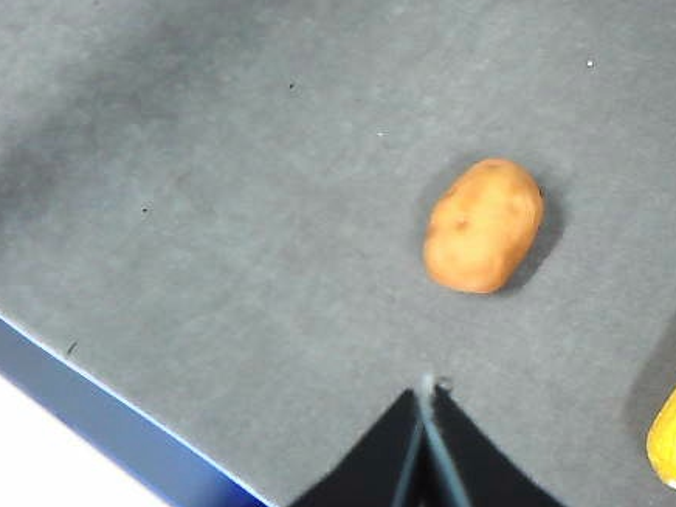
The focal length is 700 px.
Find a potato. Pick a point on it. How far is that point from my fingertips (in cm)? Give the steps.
Where the fingertips would meet: at (425, 404), depth ≈ 13.4 cm
Potato: at (484, 222), depth ≈ 40.6 cm
Ahead = object depth − fingertip depth = 40.6 − 13.4 = 27.2 cm
Right of the fingertips ≈ 3.4 cm
Down from the fingertips ≈ -5.4 cm
Distance = √(ahead² + right² + down²) = √(27.2² + 3.4² + (-5.4)²) = 27.9 cm
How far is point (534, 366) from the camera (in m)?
0.422
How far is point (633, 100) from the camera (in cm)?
49.2
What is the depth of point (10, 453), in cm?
44.3
